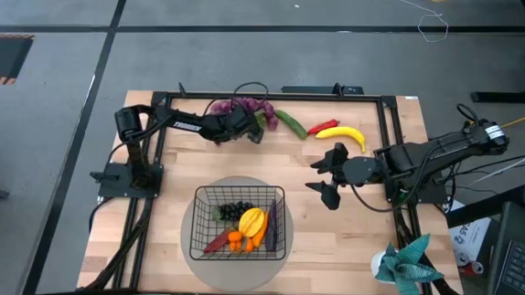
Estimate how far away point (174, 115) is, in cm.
75.8
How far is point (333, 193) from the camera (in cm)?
72.2
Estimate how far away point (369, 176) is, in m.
0.629
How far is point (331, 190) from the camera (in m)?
0.725
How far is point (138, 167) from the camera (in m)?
0.892
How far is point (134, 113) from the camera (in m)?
0.723
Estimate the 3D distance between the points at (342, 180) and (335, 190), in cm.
3.6
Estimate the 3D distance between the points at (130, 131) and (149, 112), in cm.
8.0
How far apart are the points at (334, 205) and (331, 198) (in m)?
0.024
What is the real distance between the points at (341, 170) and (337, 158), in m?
0.034
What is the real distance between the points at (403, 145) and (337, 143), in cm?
18.1
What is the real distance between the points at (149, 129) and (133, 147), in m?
0.115
